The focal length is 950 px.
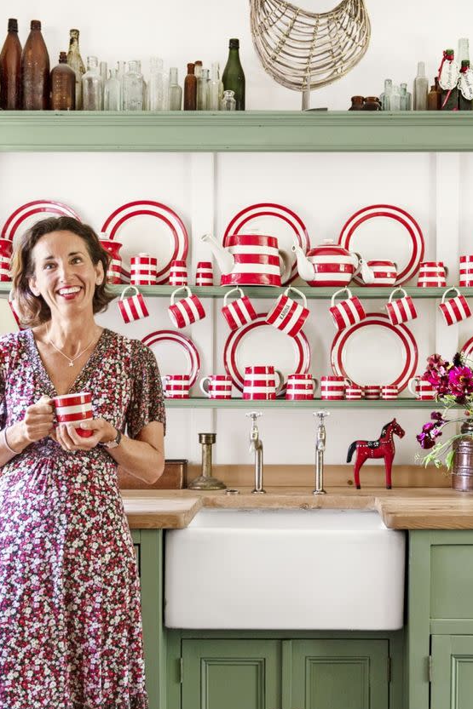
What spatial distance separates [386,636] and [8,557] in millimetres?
1059

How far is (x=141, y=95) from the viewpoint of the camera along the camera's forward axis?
3.18 m

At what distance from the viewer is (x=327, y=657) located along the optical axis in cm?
251

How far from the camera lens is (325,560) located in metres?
2.46

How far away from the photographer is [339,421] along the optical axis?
10.7ft

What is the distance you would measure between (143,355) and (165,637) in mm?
765

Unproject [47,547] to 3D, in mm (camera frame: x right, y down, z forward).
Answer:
(-412, 422, 2058)

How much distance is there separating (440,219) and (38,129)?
1352 millimetres

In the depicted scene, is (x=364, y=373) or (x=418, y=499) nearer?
(x=418, y=499)

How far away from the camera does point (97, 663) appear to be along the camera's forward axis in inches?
81.3

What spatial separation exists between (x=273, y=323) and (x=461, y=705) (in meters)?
1.32

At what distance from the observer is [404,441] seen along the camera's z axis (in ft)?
10.6

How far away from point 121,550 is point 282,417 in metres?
1.21

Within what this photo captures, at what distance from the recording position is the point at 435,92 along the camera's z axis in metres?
3.16

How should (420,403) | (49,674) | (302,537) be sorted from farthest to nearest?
(420,403), (302,537), (49,674)

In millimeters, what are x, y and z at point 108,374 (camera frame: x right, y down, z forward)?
(-297, 49, 2224)

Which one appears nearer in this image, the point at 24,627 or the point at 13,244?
the point at 24,627

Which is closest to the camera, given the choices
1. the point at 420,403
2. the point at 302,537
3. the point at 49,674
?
the point at 49,674

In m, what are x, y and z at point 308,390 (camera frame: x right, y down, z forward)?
(0.24, 0.12, 3.11)

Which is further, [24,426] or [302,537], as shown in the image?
[302,537]

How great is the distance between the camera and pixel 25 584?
2.05 m

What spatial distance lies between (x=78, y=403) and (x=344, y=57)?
172 cm

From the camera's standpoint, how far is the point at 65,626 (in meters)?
2.06
